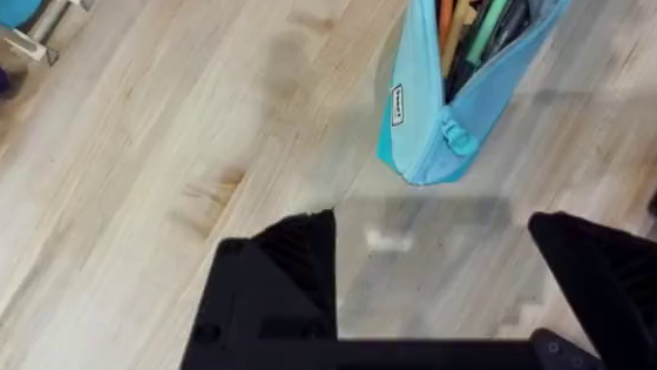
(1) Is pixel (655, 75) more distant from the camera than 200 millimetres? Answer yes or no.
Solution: yes
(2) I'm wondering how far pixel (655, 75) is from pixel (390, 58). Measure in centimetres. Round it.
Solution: around 23 centimetres
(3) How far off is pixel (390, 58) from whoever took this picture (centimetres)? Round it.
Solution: around 40 centimetres
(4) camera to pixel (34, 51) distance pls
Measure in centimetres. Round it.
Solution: around 43 centimetres
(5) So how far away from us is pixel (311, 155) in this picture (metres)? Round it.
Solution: around 0.40 metres
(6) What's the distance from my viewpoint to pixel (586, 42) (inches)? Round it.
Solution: around 15 inches
